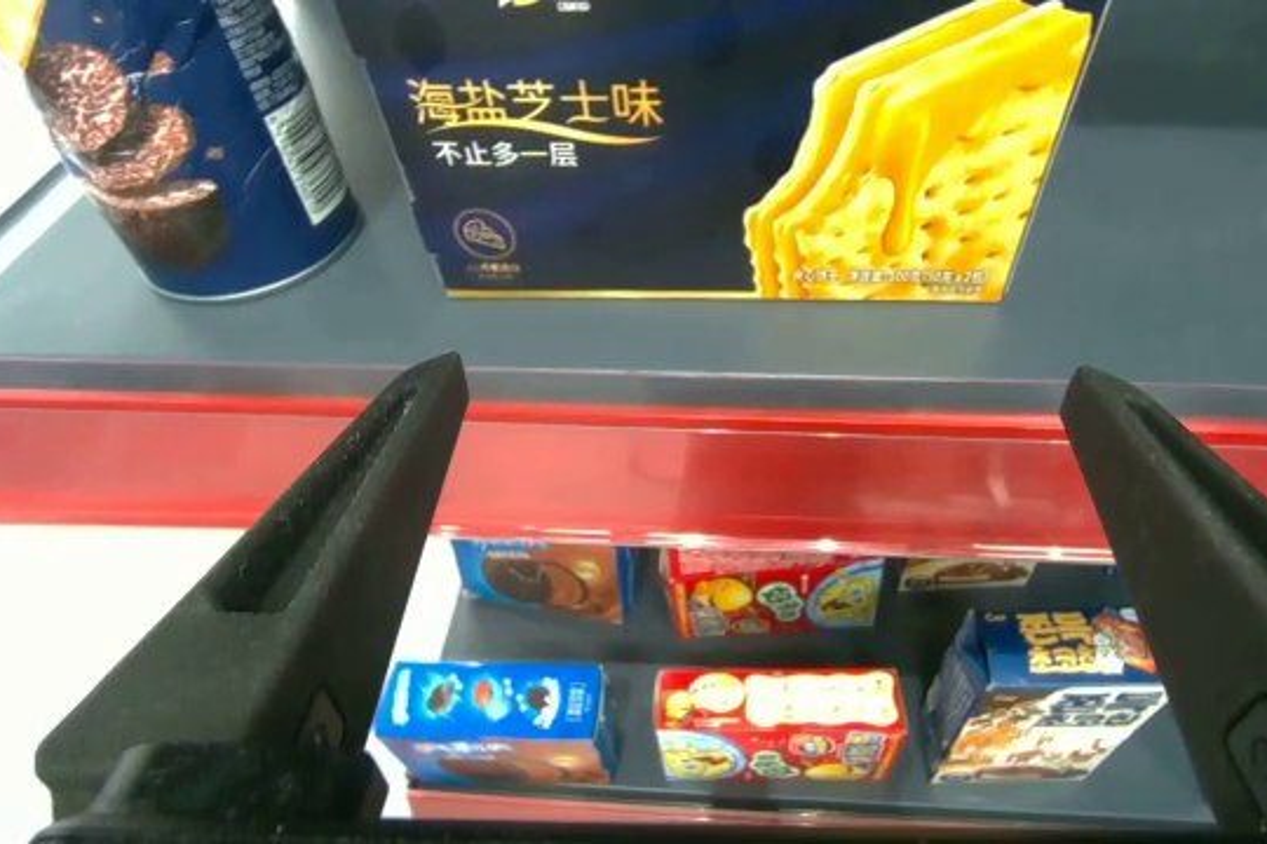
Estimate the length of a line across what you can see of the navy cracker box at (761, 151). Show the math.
Physical span ≈ 15.5 cm
Opposite edges: (397, 151), (1052, 151)
Apparent span = 1052 - 397 = 655 px
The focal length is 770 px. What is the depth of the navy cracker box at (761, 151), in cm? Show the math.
Depth = focal length · physical span / apparent span = 770 · 15.5 / 655 = 18.2 cm
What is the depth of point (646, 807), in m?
0.506
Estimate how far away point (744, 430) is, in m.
0.191
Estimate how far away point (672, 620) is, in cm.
57.0
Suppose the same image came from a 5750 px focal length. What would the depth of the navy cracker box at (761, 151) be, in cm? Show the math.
Depth = focal length · physical span / apparent span = 5750 · 15.5 / 655 = 136.1 cm
